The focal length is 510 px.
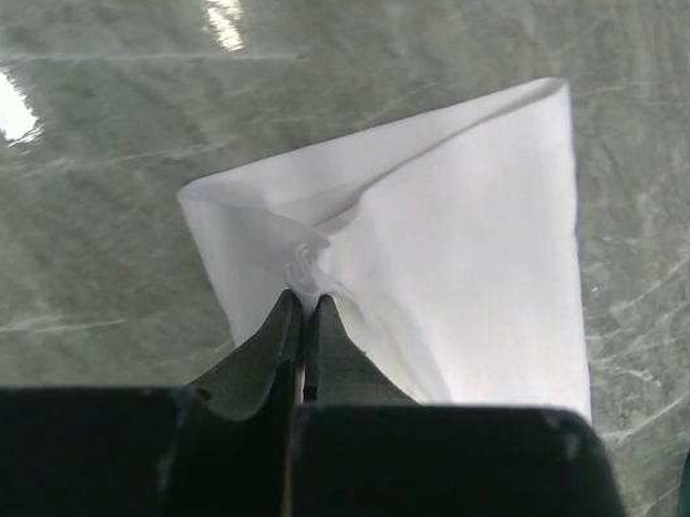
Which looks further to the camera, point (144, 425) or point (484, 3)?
point (484, 3)

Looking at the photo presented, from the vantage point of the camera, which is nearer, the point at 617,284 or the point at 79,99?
the point at 79,99

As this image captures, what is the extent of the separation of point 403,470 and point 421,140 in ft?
0.674

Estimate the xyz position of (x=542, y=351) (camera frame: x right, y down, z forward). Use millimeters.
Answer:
(117, 55, 303)

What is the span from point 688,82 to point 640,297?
130mm

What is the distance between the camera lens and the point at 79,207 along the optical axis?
188 millimetres

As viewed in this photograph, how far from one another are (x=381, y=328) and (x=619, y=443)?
0.815 ft

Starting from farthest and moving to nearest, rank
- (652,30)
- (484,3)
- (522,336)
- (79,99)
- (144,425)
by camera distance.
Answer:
(522,336) > (652,30) > (484,3) > (79,99) > (144,425)

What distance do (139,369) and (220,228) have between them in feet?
0.249

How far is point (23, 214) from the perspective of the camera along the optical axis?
0.182 metres

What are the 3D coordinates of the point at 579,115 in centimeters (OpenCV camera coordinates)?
(11.5, -7.0, 24.6)

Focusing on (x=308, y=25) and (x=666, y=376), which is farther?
(x=666, y=376)

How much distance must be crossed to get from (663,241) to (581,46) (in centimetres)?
14.1

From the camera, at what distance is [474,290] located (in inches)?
10.46

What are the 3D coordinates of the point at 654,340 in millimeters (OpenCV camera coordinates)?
(208, 55, 342)

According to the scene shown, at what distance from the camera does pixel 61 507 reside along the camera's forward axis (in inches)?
1.17

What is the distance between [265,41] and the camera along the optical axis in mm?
185

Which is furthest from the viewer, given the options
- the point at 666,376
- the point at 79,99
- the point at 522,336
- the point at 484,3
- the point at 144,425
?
the point at 666,376

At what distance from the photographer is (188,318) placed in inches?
8.74

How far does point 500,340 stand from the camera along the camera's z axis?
287 mm

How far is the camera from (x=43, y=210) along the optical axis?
184 millimetres

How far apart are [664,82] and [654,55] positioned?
0.017 metres

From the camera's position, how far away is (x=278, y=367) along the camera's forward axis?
0.297ft
